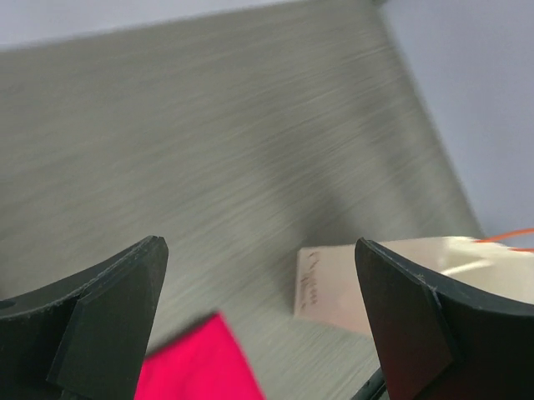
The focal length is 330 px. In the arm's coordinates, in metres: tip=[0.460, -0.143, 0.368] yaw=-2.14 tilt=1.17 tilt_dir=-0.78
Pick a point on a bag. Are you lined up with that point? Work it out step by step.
Bag: pixel (497, 268)
Going straight down, the gripper lands at: (151, 270)
Error right in the picture ≈ 0.402 m
Error up in the picture ≈ -0.001 m
Picture right, in the arm's axes = (cos(yaw), sin(yaw)) = (cos(-2.14), sin(-2.14)) = (-0.539, -0.842)
Picture up, in the arm's axes = (-sin(yaw), cos(yaw)) = (0.842, -0.539)
Move = error right · picture right + error up · picture up = 0.402 · (-0.539, -0.842) + (-0.001) · (0.842, -0.539) = (-0.218, -0.338) m
Target = tip + move = (0.460, -0.143) + (-0.218, -0.338) = (0.242, -0.481) m
Length of the move = √((-0.218)² + (-0.338)²) = 0.402 m
Lined up (within 0.02 m)? 0.402 ≥ 0.02, so no
